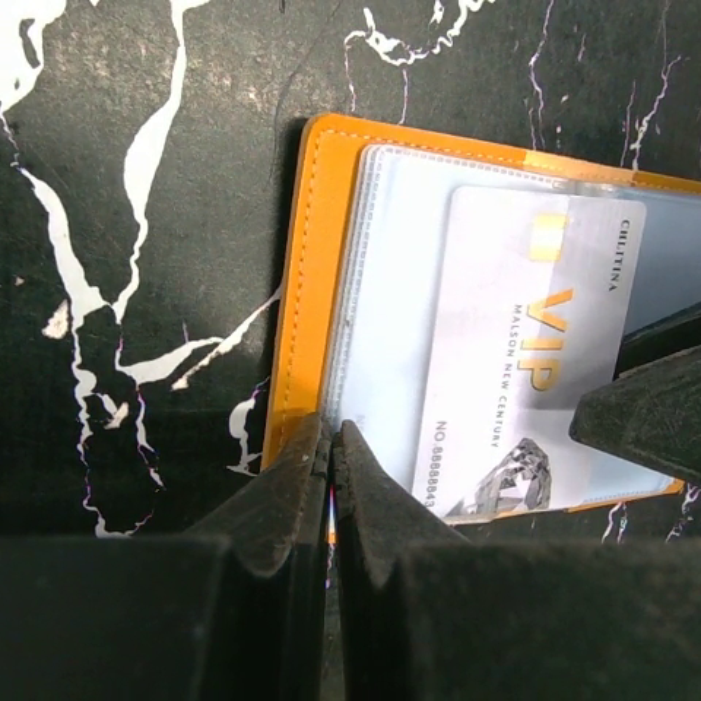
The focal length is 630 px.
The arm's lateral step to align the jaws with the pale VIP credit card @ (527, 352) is 2.0 inches to the right.
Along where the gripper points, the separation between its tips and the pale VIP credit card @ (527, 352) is 0.9 inches.
